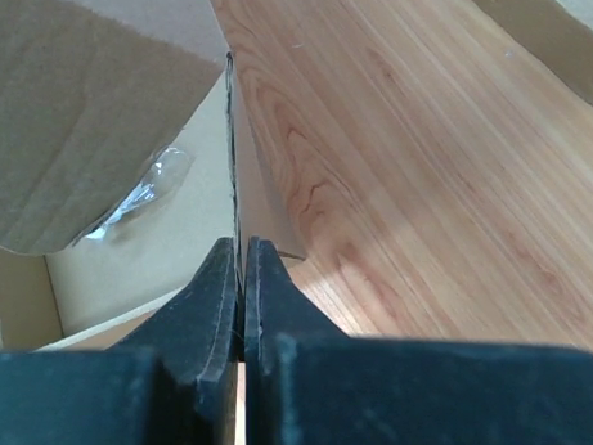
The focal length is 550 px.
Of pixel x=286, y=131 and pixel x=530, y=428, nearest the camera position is pixel x=530, y=428.
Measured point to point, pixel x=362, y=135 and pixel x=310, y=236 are 6.8 centimeters apart.
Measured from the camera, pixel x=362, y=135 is 33.7 centimeters away.
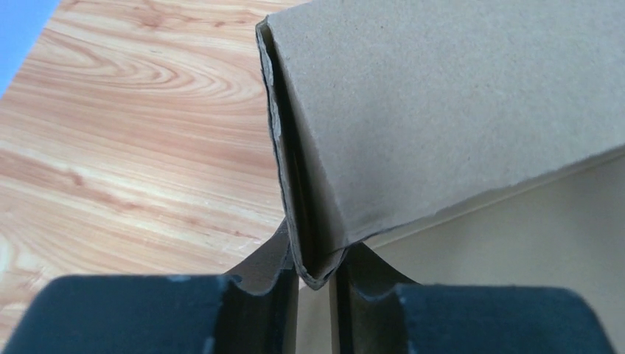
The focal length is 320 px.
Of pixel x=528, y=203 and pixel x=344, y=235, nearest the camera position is pixel x=344, y=235.
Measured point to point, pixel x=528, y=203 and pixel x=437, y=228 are 7.1 centimeters apart.
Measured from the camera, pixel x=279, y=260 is 8.8 centimeters away.
